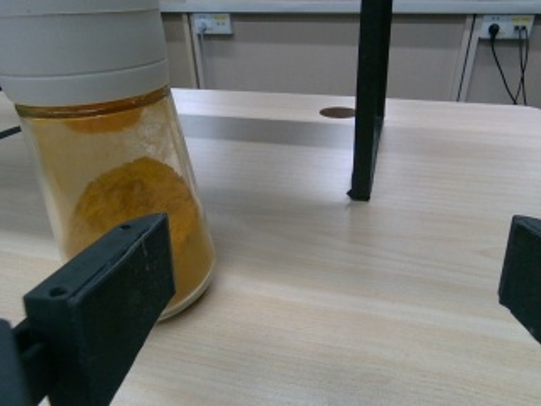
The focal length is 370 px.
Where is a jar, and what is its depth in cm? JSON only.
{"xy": [83, 75], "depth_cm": 13.5}
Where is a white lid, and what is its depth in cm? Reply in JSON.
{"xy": [75, 51], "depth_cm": 13.0}
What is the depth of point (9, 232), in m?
0.267
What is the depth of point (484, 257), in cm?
23.5
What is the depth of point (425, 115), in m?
0.487
